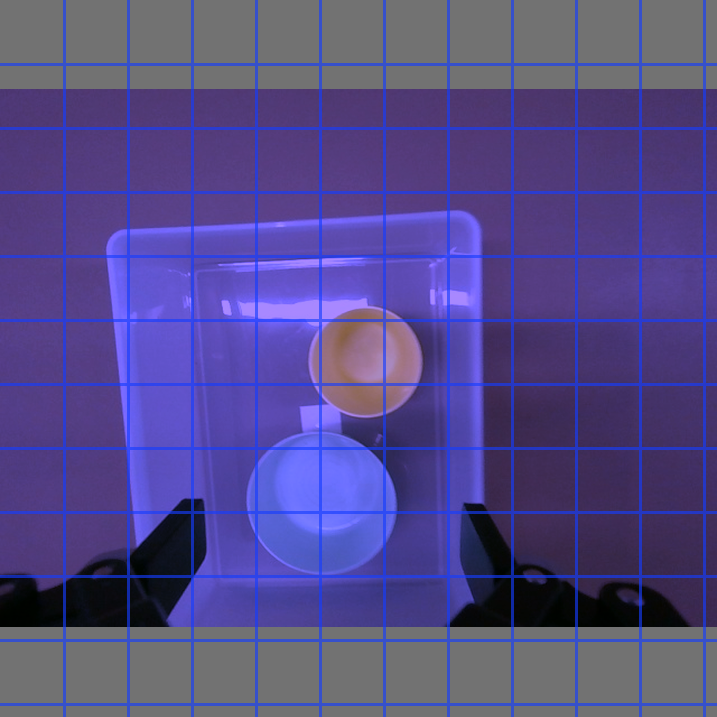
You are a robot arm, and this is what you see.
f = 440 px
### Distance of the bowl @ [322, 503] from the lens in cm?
39.7

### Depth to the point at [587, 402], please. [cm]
38.0

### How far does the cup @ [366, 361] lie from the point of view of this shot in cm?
37.9

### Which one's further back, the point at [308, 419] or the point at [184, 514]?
point at [308, 419]

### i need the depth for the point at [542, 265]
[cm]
37.0

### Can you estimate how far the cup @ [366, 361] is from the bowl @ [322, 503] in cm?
13.6

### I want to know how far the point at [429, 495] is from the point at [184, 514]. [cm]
29.3

